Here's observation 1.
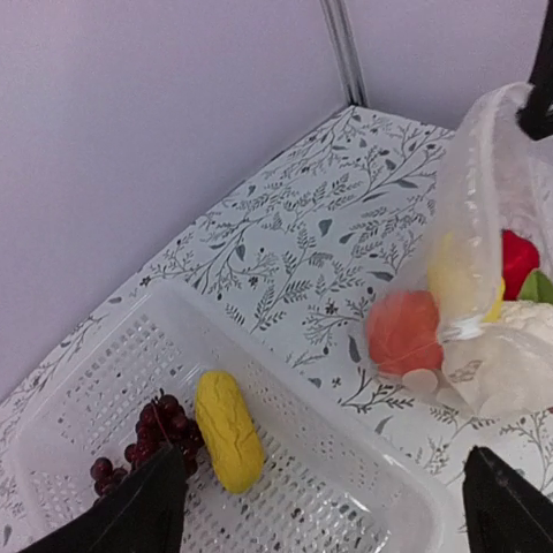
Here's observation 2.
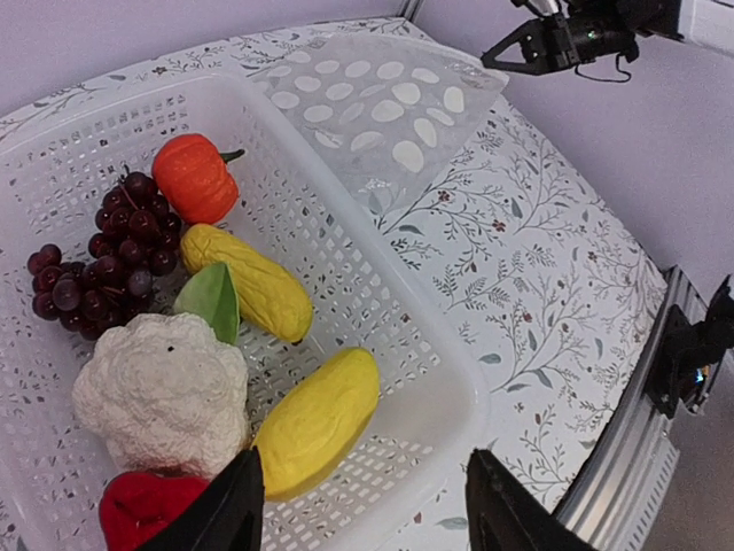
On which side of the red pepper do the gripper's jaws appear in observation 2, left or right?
right
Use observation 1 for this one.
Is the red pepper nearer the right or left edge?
right
